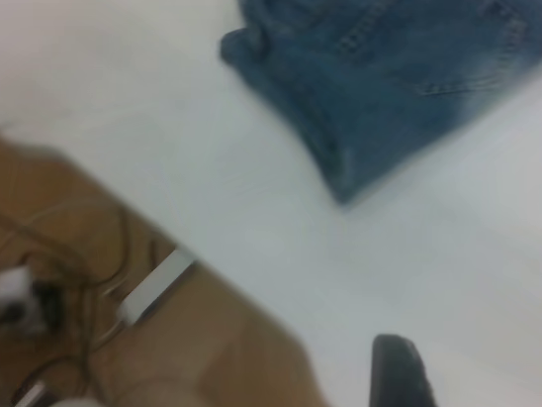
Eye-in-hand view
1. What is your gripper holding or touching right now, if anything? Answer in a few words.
Nothing visible
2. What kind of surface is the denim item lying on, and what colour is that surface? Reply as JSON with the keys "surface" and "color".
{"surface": "tabletop", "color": "white"}
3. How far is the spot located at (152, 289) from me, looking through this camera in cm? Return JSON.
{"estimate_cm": 154.8}
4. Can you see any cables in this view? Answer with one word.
Yes
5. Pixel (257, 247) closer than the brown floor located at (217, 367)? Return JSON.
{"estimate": true}
